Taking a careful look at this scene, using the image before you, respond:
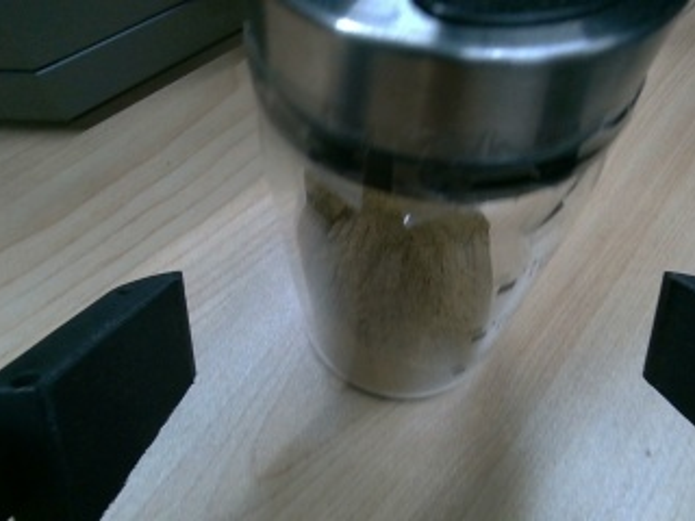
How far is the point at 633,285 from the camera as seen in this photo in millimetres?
154

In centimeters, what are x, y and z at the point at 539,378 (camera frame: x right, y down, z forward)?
(5.8, 3.6, 13.9)

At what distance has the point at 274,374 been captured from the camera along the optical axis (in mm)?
146

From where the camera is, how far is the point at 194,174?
198 millimetres

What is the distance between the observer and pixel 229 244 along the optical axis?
17.7 cm

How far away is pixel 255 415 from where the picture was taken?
13.9 cm

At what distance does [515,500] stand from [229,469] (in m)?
0.078

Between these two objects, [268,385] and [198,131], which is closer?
[268,385]

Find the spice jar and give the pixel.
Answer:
(420, 218)

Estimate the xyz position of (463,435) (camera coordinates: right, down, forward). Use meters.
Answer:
(0.033, 0.050, 0.132)

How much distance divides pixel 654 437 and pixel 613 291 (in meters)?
0.047

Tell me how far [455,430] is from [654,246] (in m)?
0.099

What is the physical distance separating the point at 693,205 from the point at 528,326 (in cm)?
8.7

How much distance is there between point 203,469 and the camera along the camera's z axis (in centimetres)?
13.1

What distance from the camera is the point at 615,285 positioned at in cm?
15.5

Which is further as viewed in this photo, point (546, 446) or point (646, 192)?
point (646, 192)

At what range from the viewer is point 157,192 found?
0.194 metres
